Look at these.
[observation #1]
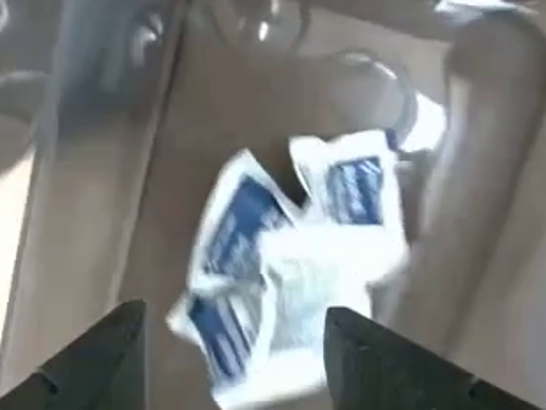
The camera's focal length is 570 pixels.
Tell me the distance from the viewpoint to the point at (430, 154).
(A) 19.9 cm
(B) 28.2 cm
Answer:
(A)
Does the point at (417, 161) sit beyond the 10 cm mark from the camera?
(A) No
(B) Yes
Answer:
(B)
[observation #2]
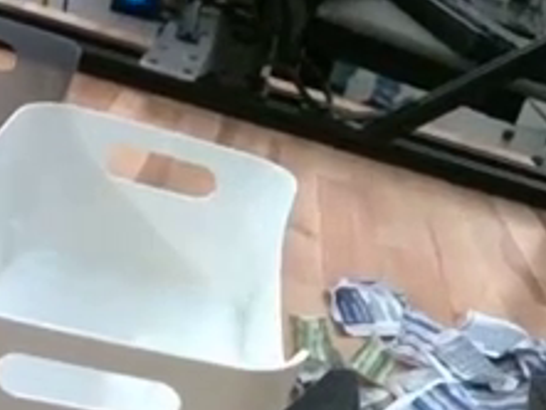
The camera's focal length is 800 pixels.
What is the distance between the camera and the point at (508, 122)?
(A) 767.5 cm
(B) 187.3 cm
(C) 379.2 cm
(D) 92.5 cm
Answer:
(D)
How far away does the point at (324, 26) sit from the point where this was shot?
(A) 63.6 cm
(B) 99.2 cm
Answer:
(B)
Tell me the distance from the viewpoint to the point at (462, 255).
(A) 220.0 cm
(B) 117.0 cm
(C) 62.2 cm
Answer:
(C)
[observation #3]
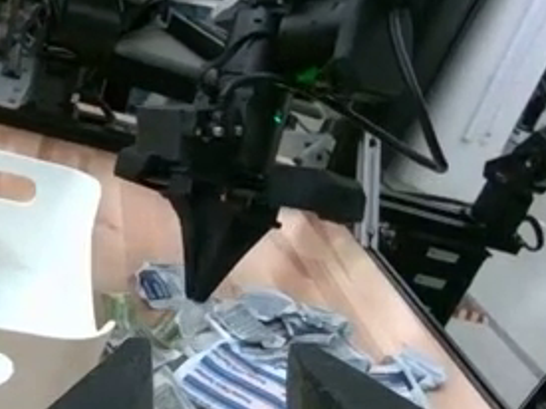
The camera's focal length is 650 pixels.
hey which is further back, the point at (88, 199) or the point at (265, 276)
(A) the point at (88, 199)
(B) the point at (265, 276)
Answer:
(B)
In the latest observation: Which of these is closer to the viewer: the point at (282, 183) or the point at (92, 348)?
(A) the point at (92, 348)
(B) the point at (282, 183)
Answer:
(A)
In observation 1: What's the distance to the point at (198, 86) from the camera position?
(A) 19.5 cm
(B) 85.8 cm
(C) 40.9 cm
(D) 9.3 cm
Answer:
(A)
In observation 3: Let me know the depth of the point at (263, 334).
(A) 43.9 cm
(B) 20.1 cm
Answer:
(A)
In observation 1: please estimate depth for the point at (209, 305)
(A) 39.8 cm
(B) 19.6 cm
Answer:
(B)
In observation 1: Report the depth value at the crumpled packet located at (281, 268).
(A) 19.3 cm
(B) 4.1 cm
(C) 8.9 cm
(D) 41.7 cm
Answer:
(A)
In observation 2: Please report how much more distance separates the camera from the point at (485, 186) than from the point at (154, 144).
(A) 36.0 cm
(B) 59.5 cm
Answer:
(A)
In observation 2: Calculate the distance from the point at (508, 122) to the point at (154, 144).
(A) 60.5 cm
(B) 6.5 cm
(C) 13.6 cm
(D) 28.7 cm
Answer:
(A)
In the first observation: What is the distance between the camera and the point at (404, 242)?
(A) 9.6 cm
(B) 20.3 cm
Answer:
(B)
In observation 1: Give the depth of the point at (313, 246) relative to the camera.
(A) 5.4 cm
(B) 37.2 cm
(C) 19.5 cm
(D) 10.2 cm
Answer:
(C)
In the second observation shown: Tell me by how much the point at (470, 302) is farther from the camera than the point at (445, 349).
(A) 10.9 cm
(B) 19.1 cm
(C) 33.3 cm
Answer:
(A)
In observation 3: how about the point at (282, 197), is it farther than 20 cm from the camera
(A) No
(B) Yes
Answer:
(B)
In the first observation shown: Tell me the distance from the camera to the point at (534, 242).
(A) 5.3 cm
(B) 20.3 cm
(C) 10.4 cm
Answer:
(B)
